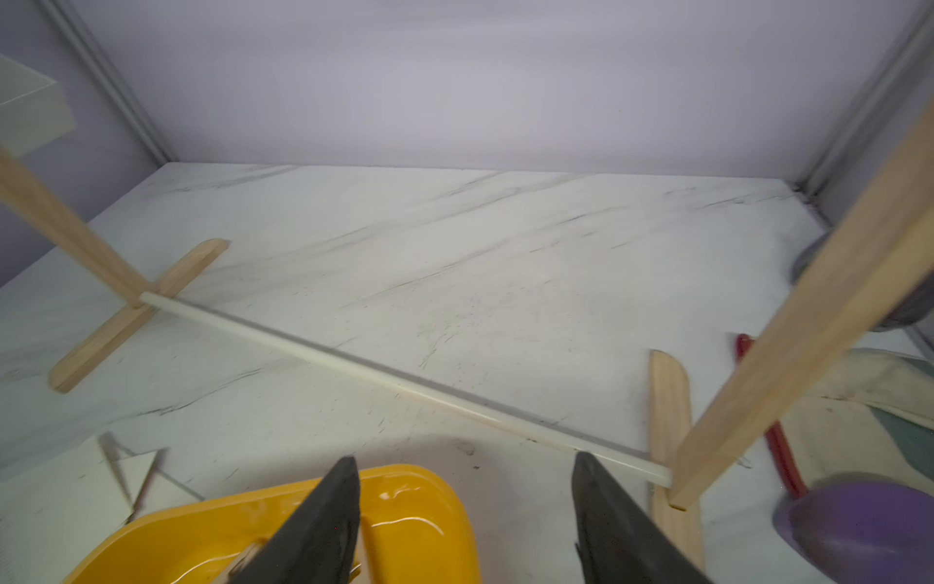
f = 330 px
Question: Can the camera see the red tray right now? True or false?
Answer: False.

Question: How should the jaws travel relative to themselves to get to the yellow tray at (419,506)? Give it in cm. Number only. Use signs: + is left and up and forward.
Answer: (3.1, -15.1, 8.2)

